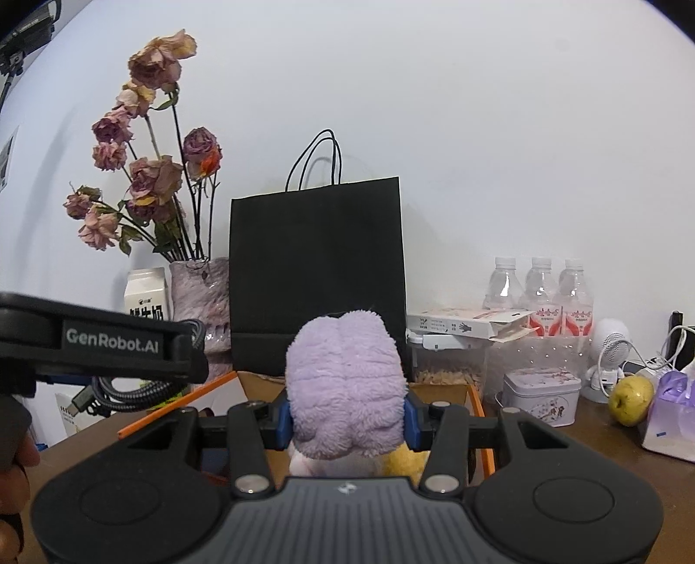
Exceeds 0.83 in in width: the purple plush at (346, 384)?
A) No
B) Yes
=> B
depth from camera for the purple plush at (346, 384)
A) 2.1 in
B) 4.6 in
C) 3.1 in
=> B
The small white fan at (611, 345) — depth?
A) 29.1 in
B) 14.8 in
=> B
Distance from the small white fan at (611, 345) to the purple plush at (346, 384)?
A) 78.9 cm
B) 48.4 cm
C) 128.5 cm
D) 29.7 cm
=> B
